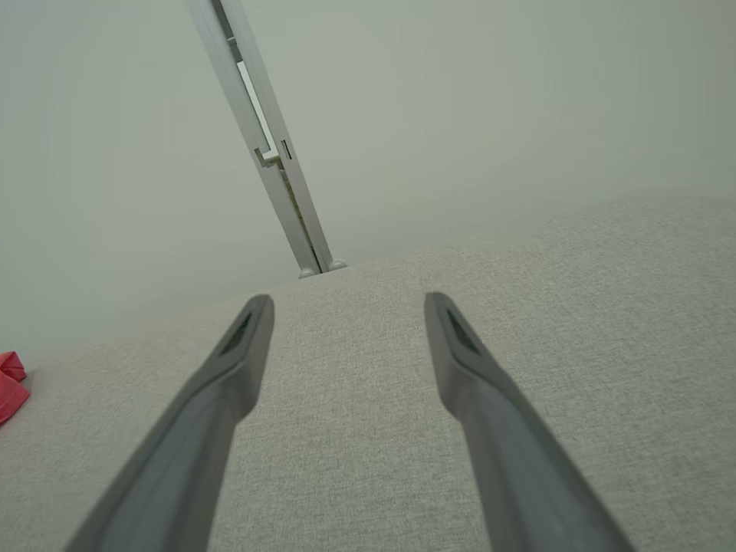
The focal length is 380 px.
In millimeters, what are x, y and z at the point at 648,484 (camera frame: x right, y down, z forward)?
(141, 105, 197)

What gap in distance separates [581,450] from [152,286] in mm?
865

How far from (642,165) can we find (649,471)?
70.3 cm

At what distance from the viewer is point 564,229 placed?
0.430 m

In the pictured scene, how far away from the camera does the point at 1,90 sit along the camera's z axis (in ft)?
1.996

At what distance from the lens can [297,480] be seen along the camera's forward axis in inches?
9.36

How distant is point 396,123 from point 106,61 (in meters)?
0.516

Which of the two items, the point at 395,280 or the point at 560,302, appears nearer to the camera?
the point at 560,302

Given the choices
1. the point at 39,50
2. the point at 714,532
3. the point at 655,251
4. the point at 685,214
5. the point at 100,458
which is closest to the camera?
the point at 714,532

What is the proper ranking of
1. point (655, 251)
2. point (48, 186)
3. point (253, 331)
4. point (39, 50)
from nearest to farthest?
point (253, 331) → point (655, 251) → point (39, 50) → point (48, 186)

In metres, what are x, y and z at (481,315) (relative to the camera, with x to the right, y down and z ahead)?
(0.095, 0.034, 0.331)

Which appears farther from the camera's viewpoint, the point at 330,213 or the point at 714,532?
the point at 330,213

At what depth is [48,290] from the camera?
0.826 m

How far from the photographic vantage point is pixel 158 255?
0.788 metres

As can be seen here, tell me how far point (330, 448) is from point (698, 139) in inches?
33.37

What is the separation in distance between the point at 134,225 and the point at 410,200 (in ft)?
1.887

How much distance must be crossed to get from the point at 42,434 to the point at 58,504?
0.115 m

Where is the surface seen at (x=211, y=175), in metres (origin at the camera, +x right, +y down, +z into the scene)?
(-0.303, -0.194, 0.707)

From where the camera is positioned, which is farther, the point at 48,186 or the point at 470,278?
the point at 48,186

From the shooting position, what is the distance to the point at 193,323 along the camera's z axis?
45.8 cm

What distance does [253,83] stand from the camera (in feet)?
2.074

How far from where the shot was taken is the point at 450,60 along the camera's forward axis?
2.062 feet

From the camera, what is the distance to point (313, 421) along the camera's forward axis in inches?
10.75
